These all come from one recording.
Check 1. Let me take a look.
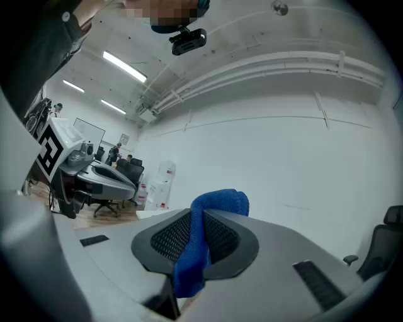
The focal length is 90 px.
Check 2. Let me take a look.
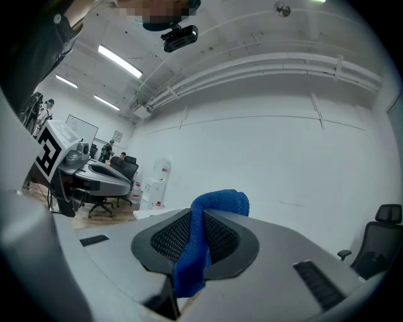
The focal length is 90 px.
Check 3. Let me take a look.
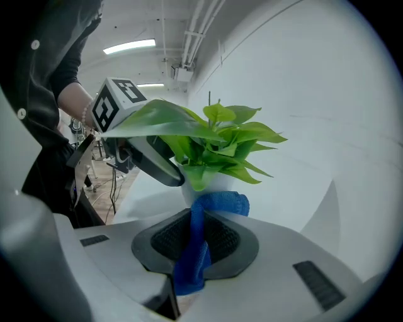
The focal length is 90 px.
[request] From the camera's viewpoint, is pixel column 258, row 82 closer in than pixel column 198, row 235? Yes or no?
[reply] No
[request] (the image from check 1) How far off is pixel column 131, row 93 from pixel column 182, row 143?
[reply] 3.15 meters
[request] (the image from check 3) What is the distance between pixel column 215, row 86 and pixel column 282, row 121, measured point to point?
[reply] 1.61 meters
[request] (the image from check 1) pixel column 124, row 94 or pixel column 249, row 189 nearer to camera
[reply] Pixel column 249, row 189
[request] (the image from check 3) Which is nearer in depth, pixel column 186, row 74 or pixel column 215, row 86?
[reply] Pixel column 215, row 86
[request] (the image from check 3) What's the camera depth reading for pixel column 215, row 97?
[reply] 1.71 meters
